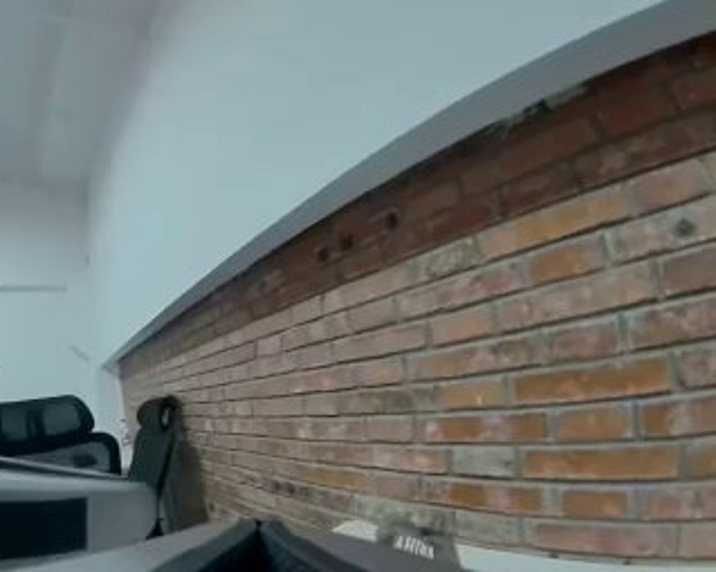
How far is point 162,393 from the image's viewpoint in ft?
4.905

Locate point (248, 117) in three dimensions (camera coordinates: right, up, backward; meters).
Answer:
(-0.251, 0.430, -0.804)

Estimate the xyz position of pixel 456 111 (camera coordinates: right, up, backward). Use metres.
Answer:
(0.149, 0.254, -0.498)

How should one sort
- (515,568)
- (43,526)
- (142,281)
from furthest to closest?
(142,281), (515,568), (43,526)

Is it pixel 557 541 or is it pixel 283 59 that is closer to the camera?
pixel 557 541

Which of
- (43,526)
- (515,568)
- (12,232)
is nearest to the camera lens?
(43,526)

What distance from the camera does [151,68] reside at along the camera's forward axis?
140.8 centimetres

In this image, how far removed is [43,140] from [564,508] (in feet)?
11.198

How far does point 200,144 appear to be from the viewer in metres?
0.970

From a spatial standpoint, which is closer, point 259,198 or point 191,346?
point 259,198

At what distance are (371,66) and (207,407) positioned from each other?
1.192 meters

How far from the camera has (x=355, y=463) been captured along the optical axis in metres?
0.696

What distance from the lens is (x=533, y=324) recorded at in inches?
20.56

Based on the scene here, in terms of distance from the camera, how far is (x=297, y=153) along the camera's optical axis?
0.679m

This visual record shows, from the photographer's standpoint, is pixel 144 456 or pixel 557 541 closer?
pixel 557 541

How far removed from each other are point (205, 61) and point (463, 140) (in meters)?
0.903

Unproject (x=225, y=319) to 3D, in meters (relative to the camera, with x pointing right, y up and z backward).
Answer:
(-0.444, -0.106, -1.089)

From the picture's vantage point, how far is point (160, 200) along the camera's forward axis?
1.178 meters

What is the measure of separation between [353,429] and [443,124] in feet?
1.974

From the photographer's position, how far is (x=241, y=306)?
40.50 inches

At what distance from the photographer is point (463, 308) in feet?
1.951

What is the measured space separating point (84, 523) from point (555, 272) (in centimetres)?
59.2

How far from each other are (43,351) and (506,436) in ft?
9.977
